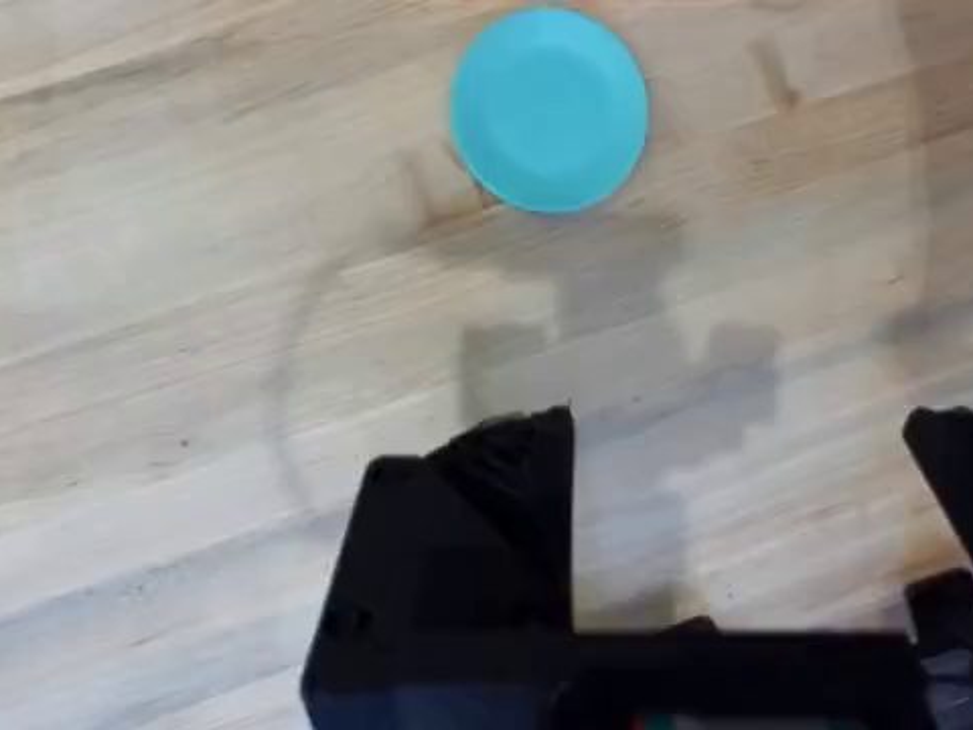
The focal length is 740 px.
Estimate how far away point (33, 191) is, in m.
0.42
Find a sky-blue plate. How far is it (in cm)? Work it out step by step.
Pixel: (550, 90)
Endpoints: (451, 110), (647, 110)
Apparent size = 647 - 451 = 196 px
True size ≈ 11.4 cm
Depth = focal length * true size / apparent size = 740 * 11.4 / 196 = 43.0 cm
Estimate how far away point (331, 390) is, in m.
0.44
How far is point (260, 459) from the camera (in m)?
0.44
